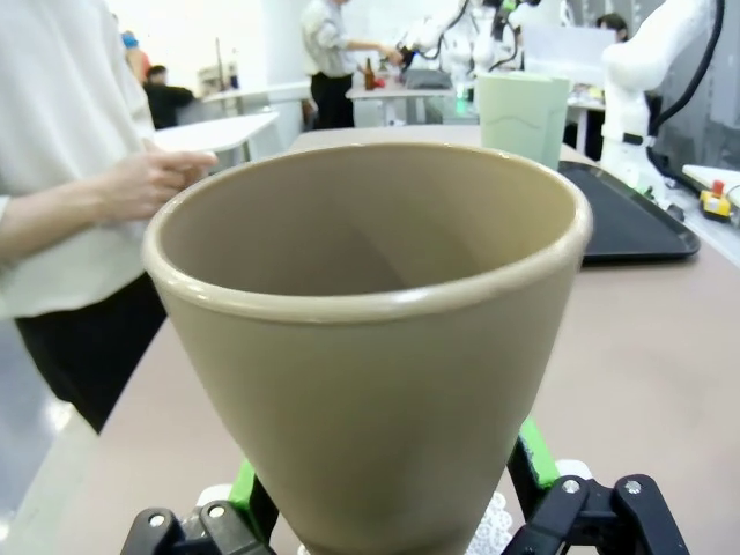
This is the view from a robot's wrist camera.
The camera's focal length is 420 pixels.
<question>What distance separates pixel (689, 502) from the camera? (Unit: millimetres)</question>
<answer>150 millimetres.</answer>
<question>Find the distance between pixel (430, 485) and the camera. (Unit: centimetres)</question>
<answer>7.1 centimetres.</answer>
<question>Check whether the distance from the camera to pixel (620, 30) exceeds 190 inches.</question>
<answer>Nope.</answer>
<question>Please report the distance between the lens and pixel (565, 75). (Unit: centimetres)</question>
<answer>205.6 centimetres.</answer>
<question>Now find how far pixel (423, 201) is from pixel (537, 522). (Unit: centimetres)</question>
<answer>8.3 centimetres.</answer>
